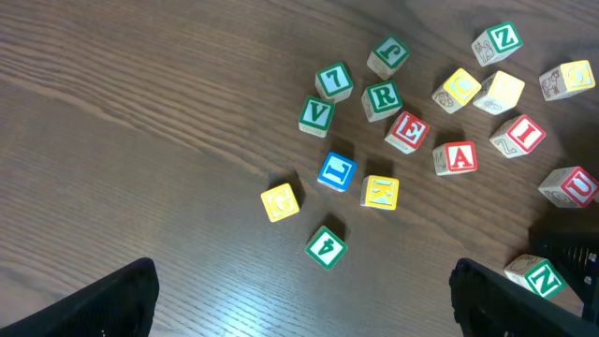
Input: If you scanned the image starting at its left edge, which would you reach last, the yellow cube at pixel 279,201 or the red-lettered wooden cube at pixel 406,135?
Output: The red-lettered wooden cube
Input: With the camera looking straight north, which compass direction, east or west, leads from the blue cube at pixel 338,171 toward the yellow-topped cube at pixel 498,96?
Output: East
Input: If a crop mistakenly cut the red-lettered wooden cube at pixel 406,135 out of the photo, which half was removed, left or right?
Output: Right
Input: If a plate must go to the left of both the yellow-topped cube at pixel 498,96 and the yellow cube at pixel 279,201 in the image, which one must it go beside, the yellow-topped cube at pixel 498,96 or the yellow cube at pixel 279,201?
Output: The yellow cube
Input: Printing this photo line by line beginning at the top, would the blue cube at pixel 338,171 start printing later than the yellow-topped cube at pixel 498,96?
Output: Yes
